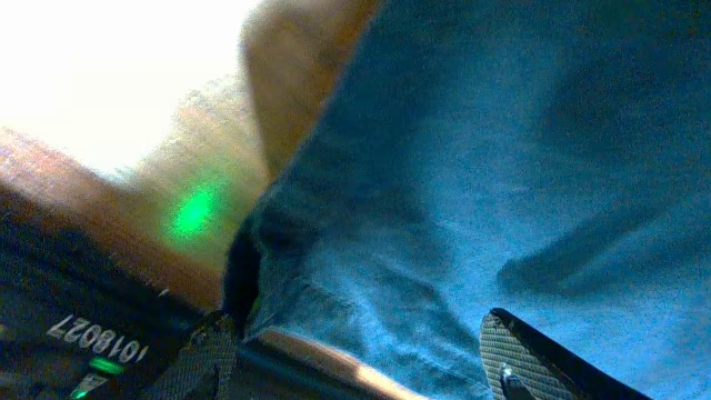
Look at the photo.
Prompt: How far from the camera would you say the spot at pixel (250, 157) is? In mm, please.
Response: Approx. 83 mm

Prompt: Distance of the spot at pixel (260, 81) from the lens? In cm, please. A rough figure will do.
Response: Approx. 7 cm

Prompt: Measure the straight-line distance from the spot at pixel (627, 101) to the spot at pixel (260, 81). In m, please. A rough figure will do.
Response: Approx. 0.07 m

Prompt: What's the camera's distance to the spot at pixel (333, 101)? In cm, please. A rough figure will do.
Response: Approx. 7 cm

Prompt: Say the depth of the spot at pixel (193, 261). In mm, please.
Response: Approx. 117 mm

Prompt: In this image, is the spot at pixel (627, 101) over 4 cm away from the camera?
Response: Yep

